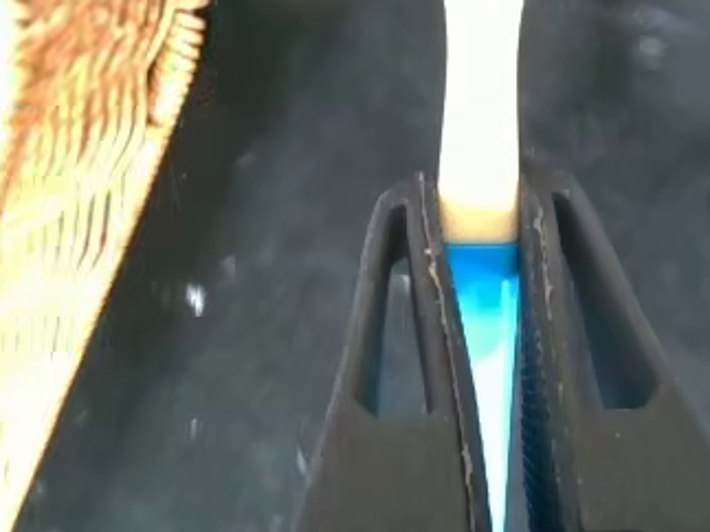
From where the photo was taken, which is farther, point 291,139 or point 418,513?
point 291,139

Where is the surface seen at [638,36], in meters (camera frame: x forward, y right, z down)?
(0.143, 0.060, -0.049)

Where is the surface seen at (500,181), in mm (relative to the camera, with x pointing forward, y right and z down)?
(109, 23, -13)

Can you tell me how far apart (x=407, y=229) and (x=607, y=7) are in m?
0.07

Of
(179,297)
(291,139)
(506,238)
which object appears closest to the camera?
(506,238)

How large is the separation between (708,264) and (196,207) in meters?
0.12

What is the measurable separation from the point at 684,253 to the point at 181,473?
150 mm

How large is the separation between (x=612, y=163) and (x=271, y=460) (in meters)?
0.12

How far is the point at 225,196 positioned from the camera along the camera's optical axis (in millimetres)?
178

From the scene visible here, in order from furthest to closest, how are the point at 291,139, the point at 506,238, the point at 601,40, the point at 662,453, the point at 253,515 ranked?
the point at 253,515 → the point at 291,139 → the point at 601,40 → the point at 506,238 → the point at 662,453

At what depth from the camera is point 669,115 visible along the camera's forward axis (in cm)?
14.7

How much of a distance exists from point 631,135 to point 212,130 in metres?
0.10

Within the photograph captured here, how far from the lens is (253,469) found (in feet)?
0.68

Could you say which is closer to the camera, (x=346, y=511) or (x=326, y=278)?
(x=346, y=511)

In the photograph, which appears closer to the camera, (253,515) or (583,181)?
(583,181)

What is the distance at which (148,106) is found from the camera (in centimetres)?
15.9

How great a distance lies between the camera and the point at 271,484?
20.7 cm

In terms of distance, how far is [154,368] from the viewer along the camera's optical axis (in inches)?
7.92

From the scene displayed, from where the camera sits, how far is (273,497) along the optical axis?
0.685 feet

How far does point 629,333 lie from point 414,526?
1.45 inches

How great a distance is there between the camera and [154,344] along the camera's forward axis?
0.20 metres

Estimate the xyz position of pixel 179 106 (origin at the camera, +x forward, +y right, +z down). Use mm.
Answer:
(167, -41, -37)

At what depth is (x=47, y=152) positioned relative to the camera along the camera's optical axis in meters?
0.13
